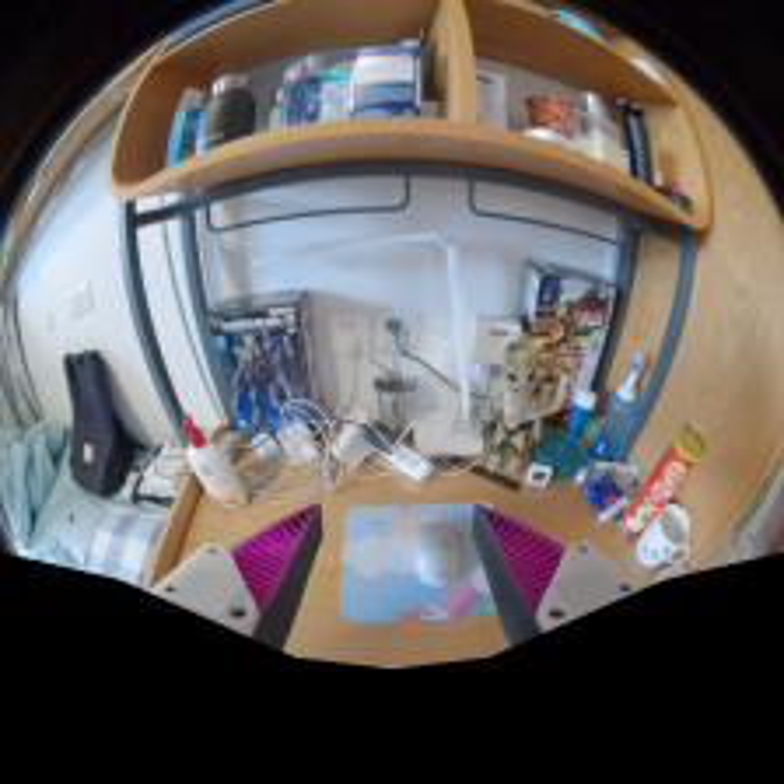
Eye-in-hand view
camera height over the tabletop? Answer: 0.451m
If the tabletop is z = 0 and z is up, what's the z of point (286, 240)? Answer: 0.403m
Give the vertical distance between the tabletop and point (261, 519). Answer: 0.000m
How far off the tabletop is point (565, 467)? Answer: 0.030m
